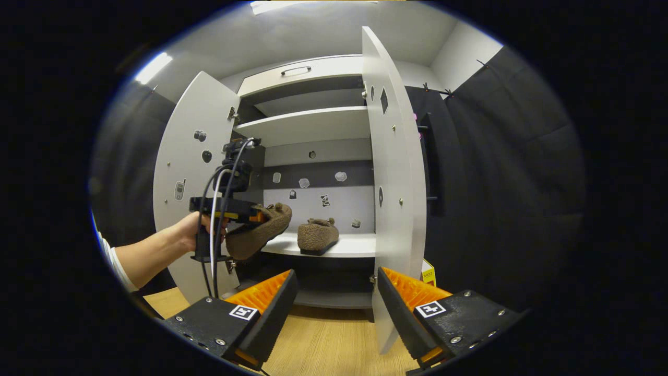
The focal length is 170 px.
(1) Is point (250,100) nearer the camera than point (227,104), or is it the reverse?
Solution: point (227,104)
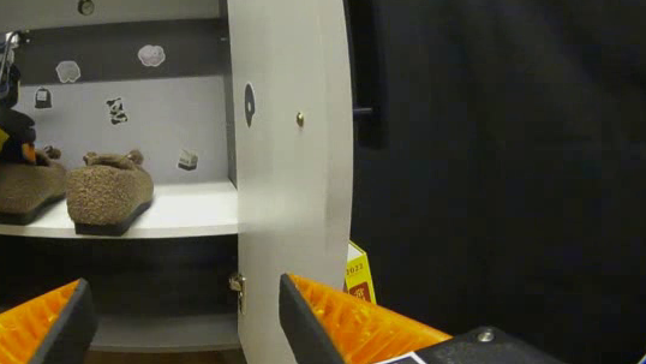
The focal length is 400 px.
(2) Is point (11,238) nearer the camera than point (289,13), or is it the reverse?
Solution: point (289,13)
